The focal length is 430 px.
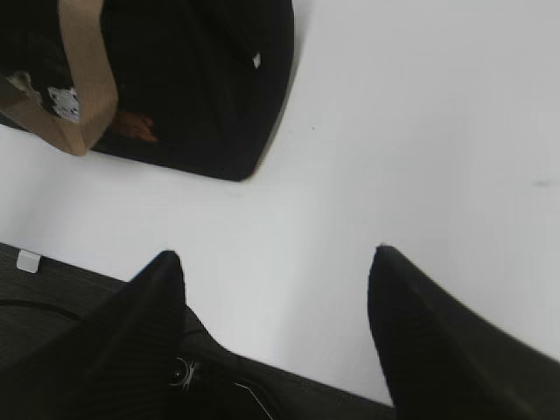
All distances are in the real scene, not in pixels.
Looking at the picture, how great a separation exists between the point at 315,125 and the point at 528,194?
0.602 feet

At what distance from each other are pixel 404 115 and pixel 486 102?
7.1cm

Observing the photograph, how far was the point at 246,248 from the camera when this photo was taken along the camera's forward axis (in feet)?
1.173

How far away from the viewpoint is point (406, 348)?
99mm

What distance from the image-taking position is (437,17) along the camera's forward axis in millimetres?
409

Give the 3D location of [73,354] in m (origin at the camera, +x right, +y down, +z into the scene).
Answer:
(-0.036, 0.028, 0.075)

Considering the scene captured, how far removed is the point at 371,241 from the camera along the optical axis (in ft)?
1.148

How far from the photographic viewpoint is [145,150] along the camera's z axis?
0.368m

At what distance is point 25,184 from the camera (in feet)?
1.287

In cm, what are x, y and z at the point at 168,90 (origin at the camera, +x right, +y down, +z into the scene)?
(-8.1, -7.4, 30.6)

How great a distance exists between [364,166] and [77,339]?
314 millimetres

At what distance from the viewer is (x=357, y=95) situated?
392 mm

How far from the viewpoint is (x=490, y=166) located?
0.360 m

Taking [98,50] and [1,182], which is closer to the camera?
[98,50]

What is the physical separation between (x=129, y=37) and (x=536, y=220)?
328 mm

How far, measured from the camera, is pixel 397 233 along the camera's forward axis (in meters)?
0.350

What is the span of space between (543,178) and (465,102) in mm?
89

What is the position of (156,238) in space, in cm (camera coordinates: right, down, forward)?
(-10.7, 3.8, 36.7)

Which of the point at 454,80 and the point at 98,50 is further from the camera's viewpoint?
the point at 454,80

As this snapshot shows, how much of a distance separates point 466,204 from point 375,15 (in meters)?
0.201
